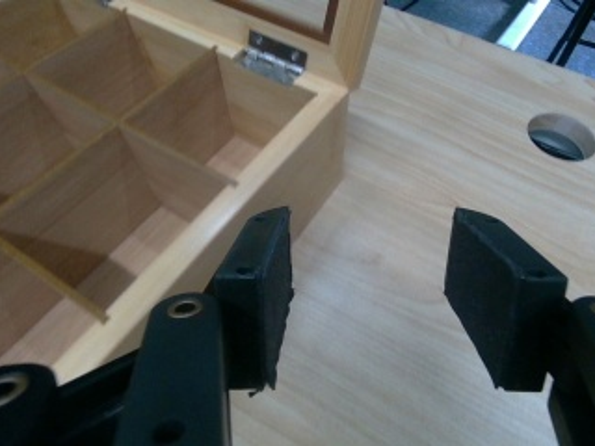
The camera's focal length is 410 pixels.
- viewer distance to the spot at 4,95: 21.5cm.
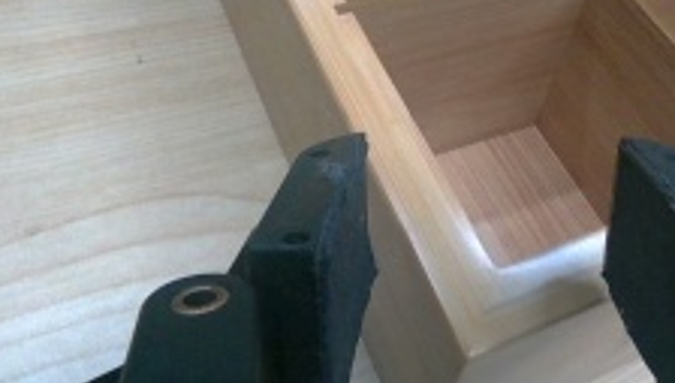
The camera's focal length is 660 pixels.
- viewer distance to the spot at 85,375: 17.4cm.
